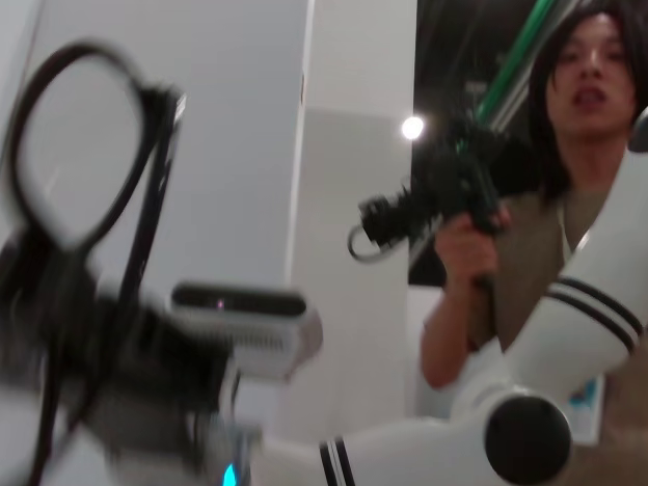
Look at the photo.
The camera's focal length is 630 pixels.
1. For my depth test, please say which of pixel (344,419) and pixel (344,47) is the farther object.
Pixel (344,47).
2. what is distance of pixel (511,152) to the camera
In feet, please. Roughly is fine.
~4 ft.
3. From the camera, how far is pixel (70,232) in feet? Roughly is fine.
~3 ft.
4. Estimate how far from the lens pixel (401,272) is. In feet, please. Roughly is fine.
~6 ft.
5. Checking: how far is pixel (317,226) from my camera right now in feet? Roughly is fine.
~6 ft.
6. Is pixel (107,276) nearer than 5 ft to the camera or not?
Yes.
